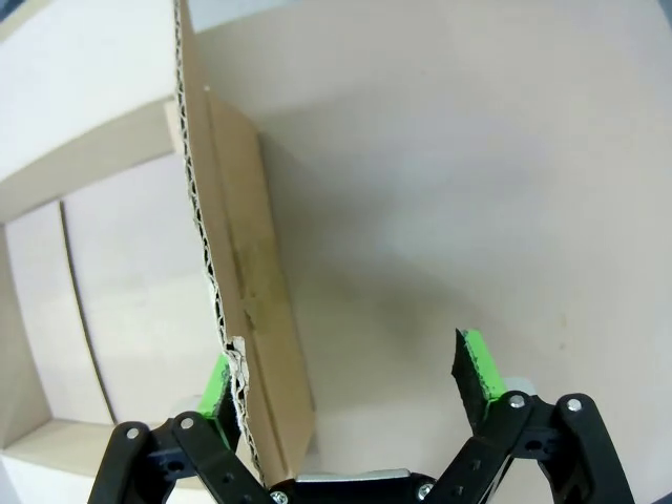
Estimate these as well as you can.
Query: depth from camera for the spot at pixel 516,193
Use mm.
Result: approximately 274 millimeters
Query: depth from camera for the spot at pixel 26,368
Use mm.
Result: approximately 337 millimeters
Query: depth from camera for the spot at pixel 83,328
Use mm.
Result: approximately 328 millimeters
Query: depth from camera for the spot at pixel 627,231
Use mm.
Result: approximately 263 millimeters
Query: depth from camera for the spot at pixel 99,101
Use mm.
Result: approximately 182 millimeters
